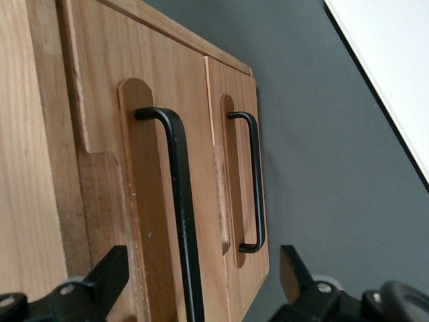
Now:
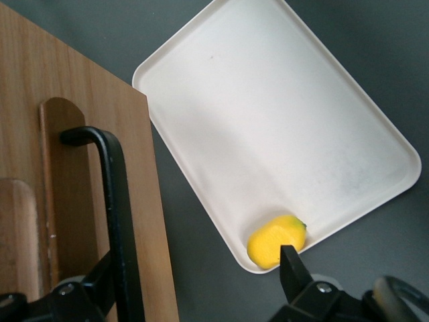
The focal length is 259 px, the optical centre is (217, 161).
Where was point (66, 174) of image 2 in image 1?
moved
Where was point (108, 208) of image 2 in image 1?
moved
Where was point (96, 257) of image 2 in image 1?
moved
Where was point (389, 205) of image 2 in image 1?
out of view
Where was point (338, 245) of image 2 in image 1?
out of view
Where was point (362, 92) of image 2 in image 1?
out of view
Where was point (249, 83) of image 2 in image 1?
out of view
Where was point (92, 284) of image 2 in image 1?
on the gripper
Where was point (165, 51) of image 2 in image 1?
out of view
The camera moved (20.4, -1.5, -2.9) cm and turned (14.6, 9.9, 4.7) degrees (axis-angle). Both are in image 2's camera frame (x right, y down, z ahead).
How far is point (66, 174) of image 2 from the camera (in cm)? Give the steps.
Same point in image 1: it moved, so can't triangulate
Depth ~ 14.5 cm
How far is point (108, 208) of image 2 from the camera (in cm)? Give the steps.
Same point in image 1: it moved, so can't triangulate
Depth ~ 12.0 cm
